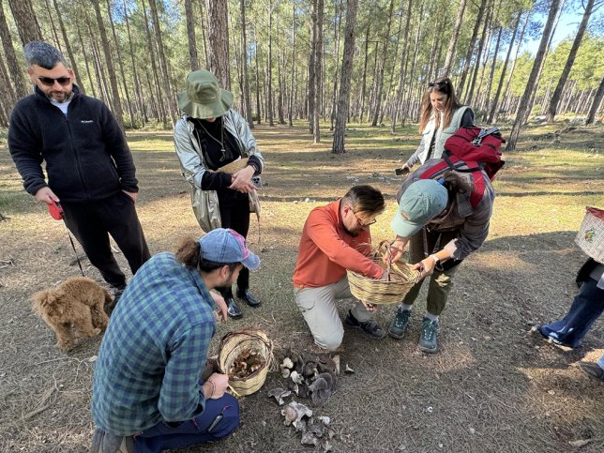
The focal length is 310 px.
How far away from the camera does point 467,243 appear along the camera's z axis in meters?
2.45

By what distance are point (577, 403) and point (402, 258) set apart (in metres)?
1.73

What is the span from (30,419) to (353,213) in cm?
287

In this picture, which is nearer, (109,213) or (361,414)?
(361,414)

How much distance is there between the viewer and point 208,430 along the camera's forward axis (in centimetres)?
196

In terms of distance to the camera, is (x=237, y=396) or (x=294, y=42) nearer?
(x=237, y=396)

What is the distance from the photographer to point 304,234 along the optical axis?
115 inches

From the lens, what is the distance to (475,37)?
16.2 m

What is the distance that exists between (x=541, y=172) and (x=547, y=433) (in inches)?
396

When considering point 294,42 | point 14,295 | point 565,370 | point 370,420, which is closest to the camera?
point 370,420

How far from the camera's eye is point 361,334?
127 inches

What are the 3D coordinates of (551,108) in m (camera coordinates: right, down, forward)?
(15.25, -7.21, 19.65)

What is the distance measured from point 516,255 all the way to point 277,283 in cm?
378

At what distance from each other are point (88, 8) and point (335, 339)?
23200 mm

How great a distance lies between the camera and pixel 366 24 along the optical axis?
2158 centimetres

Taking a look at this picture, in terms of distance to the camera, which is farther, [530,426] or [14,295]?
[14,295]

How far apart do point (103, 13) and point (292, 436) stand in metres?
27.3

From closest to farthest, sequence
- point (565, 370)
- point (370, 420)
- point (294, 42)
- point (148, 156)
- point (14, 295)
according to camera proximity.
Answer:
point (370, 420) → point (565, 370) → point (14, 295) → point (148, 156) → point (294, 42)

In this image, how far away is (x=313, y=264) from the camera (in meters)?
2.91

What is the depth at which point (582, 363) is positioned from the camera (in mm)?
2766

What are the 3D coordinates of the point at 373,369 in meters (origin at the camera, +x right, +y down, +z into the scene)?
(0.65, 1.31, 2.78)

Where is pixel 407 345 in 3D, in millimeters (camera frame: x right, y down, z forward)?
(1047, 1194, 3080)

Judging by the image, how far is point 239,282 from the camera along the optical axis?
11.8 ft
